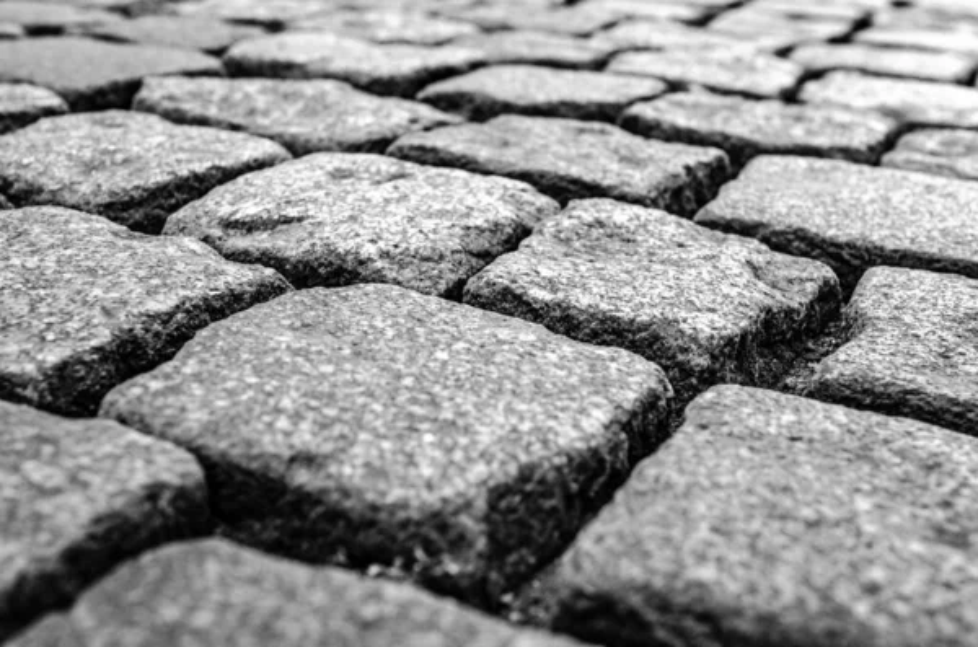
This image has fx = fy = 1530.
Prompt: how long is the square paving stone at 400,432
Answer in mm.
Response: 120 millimetres.

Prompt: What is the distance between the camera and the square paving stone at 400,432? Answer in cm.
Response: 33.3 centimetres.

